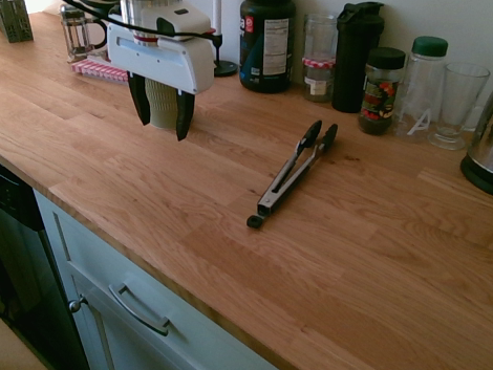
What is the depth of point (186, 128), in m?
0.667
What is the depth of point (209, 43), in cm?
57.9
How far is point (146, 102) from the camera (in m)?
0.700
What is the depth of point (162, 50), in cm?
59.8
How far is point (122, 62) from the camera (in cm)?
66.2
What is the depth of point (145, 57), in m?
0.622
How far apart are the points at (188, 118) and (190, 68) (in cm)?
11.0
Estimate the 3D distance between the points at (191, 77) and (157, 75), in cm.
7.2
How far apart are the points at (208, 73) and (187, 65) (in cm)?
3.2
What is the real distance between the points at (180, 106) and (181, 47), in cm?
10.4
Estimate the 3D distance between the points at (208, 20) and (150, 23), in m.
0.079
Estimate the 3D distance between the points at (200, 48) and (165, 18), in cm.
6.1
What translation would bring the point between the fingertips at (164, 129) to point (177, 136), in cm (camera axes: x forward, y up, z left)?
-3.2, -1.4, -2.8
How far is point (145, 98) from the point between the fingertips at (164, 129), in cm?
6.2
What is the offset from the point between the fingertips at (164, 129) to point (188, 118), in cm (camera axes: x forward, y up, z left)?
-4.1, 1.4, -4.6
